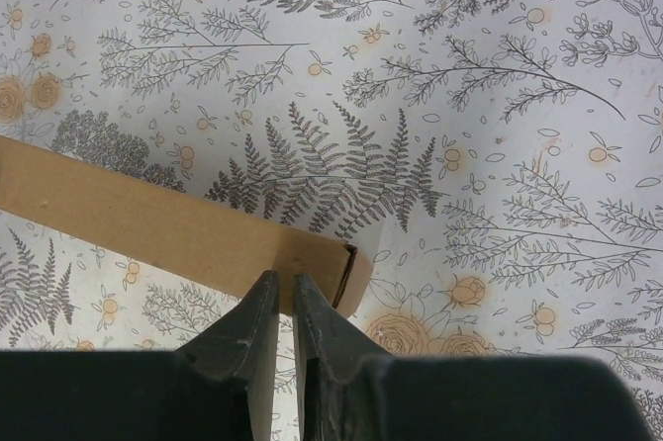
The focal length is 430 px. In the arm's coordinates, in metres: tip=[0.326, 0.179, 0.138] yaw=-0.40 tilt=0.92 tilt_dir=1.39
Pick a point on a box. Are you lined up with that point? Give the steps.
Box: pixel (197, 239)
Going straight down, the gripper lands at: (289, 281)
Error right in the image ≈ -0.037 m
Error up in the image ≈ 0.015 m
Image right, in the arm's axes = (cos(yaw), sin(yaw)) = (cos(-0.40), sin(-0.40)) = (0.921, -0.389)
Image up, in the arm's axes = (-sin(yaw), cos(yaw)) = (0.389, 0.921)
Move = error right × image right + error up × image up = -0.037 × (0.921, -0.389) + 0.015 × (0.389, 0.921) = (-0.028, 0.028) m
New position = tip + move = (0.326, 0.179) + (-0.028, 0.028) = (0.298, 0.207) m
Length of the move = √((-0.028)² + 0.028²) = 0.040 m
Lined up (within 0.02 m)? 0.040 ≥ 0.02, so no
